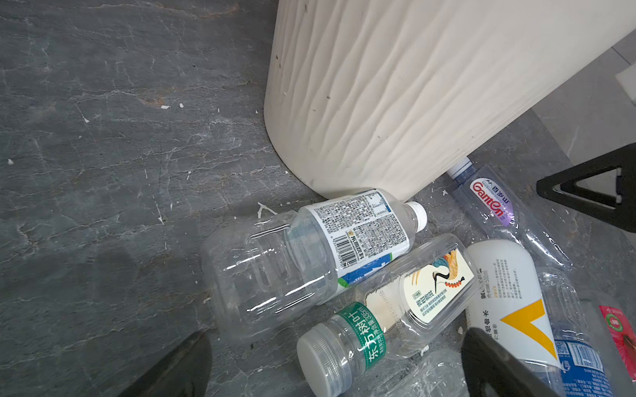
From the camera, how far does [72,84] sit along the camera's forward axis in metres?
0.244

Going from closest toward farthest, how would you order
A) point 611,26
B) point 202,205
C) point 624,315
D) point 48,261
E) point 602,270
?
point 611,26, point 48,261, point 202,205, point 624,315, point 602,270

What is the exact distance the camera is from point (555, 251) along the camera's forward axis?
0.299m

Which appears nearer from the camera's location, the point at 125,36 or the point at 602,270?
the point at 125,36

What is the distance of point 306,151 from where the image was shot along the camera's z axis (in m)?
0.245

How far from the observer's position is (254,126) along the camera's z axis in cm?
29.3

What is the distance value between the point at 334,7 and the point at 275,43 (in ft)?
0.302

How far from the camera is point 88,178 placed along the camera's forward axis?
21.1cm

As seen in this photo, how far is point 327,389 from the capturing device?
0.520ft

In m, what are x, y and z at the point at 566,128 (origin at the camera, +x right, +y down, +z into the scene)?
(0.657, -0.172, 0.646)

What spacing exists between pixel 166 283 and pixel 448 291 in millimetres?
208

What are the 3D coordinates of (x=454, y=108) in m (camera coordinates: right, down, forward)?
(0.089, -0.054, 0.165)

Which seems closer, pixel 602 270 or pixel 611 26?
pixel 611 26

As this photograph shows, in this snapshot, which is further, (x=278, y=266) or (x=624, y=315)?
(x=624, y=315)

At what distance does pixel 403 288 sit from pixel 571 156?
0.771 meters

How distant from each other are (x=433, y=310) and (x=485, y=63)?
15.5cm

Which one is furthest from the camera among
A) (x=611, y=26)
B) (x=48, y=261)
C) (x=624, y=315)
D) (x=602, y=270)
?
(x=602, y=270)

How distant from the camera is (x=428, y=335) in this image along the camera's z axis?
0.599ft

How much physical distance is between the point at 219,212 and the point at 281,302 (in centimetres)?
10.8

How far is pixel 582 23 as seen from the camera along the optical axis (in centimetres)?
11.9

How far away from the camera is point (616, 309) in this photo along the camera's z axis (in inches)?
10.29

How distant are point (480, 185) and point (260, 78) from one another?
30.4 cm

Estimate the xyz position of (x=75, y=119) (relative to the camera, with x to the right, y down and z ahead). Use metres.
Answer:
(-0.195, -0.060, 0.230)
